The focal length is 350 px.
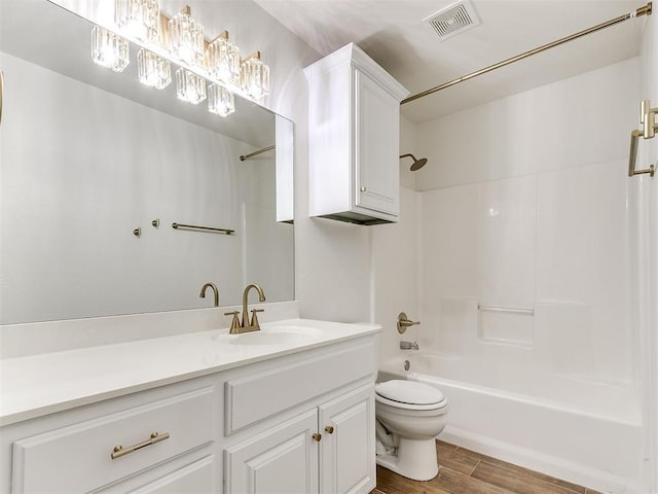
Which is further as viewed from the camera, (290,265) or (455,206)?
(455,206)

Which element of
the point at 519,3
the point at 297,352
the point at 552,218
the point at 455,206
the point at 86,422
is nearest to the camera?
the point at 86,422

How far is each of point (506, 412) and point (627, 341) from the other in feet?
3.14

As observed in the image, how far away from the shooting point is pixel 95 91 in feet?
4.02

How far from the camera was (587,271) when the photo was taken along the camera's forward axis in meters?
2.38

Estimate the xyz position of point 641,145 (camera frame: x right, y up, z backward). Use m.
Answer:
(1.82, 0.59, -2.02)

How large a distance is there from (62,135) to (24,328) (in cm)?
62

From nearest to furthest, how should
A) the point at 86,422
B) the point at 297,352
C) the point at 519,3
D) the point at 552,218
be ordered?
the point at 86,422, the point at 297,352, the point at 519,3, the point at 552,218

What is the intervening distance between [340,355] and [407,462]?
37.1 inches

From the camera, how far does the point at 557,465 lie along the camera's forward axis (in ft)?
6.12

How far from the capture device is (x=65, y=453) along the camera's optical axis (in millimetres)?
692

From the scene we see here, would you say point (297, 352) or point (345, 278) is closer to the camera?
point (297, 352)

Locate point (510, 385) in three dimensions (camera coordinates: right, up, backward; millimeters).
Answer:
(1356, -1033, -2590)

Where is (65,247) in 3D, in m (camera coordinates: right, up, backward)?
(-0.86, 0.00, -1.13)

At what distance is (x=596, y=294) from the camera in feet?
7.68

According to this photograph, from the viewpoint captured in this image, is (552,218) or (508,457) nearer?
(508,457)

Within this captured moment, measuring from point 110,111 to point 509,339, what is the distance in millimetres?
2871

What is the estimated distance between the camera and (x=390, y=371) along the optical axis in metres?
2.44

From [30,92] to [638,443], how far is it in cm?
288

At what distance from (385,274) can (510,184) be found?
1.21m

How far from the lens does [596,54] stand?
2211mm

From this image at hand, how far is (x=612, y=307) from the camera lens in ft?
7.49

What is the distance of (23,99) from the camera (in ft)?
3.51
